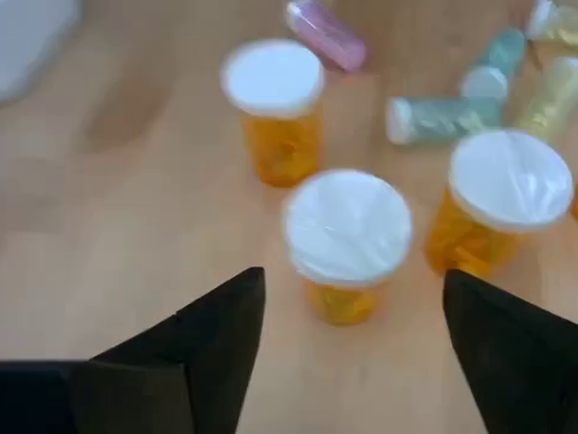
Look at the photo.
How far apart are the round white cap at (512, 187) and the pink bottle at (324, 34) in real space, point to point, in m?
around 0.184 m
